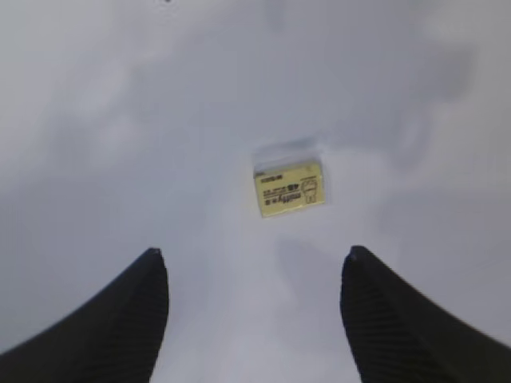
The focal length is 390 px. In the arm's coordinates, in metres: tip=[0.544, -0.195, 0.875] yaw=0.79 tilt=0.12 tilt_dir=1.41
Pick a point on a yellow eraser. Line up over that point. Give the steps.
Yellow eraser: pixel (289, 188)
Going straight down, the gripper lands at: (234, 172)
Gap right in the picture ≈ 0.026 m
Gap up in the picture ≈ -0.005 m
Picture right, in the arm's axes = (cos(yaw), sin(yaw)) = (cos(0.79), sin(0.79)) = (0.704, 0.710)
Picture up, in the arm's axes = (-sin(yaw), cos(yaw)) = (-0.710, 0.704)
Move = gap right · picture right + gap up · picture up = 0.026 · (0.704, 0.710) + (-0.005) · (-0.710, 0.704) = (0.022, 0.015) m
New position = tip + move = (0.544, -0.195) + (0.022, 0.015) = (0.566, -0.180) m
Distance to move = √(0.022² + 0.015²) = 0.027 m
Lined up before the move (within 0.02 m)? 0.027 ≥ 0.02, so no
